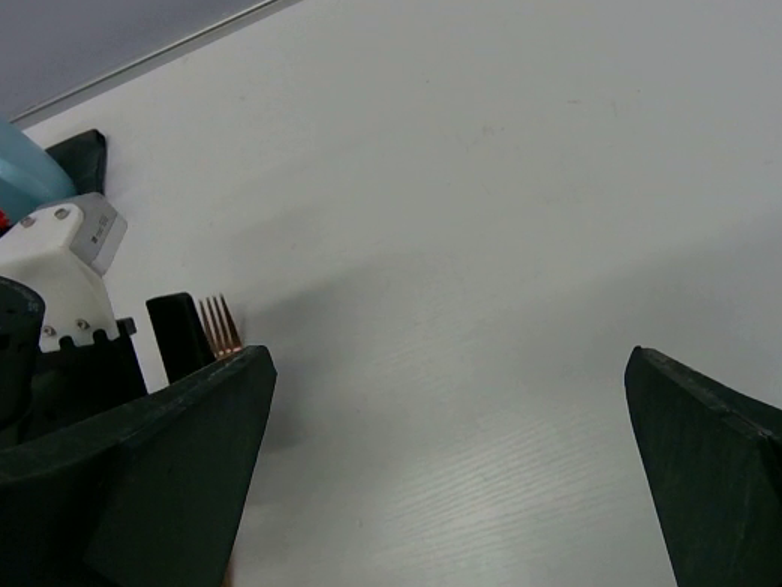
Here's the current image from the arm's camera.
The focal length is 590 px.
> Along the gripper's pointing direction, how far is the fingertip plane from the copper fork?
(a) 18 cm
(b) 10 cm
(c) 32 cm
(d) 58 cm
a
> Right or left: which way to slide the gripper toward the copper fork?
(a) left
(b) right
a
